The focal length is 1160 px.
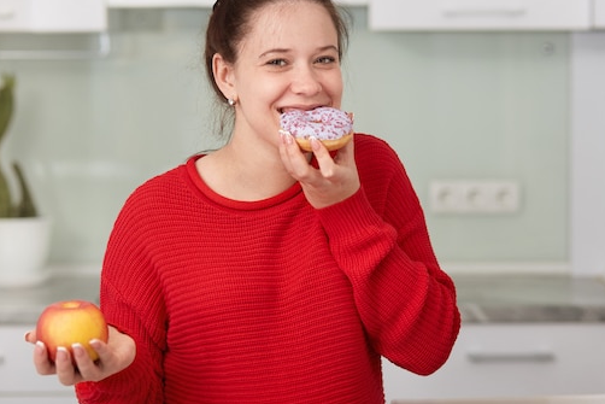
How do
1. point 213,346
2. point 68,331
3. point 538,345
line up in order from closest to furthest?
1. point 68,331
2. point 213,346
3. point 538,345

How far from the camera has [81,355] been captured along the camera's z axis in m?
1.31

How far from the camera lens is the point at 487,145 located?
3135 mm

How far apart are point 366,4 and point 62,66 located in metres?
0.89

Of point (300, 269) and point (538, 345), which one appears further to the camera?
point (538, 345)

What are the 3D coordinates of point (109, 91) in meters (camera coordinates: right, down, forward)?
(-0.52, -0.30, 3.15)

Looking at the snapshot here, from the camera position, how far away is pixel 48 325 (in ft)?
4.33

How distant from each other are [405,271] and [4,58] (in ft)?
6.30

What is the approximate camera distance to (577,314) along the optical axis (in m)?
2.69

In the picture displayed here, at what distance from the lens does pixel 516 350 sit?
271 cm

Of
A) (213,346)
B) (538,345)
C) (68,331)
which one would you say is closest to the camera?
(68,331)

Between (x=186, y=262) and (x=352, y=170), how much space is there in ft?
0.85

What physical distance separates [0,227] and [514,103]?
1387mm

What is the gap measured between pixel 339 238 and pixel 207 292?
7.5 inches

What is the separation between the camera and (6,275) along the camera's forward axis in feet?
9.68

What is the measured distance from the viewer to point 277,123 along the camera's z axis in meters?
1.53

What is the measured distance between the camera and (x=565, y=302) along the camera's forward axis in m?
2.75

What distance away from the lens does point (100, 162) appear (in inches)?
125

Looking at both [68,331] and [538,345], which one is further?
[538,345]

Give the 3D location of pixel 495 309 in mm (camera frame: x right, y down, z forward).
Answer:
(450, 249, 2700)

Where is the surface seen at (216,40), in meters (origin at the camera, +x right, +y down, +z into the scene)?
(-0.12, -0.23, 1.65)

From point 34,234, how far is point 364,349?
5.26 ft
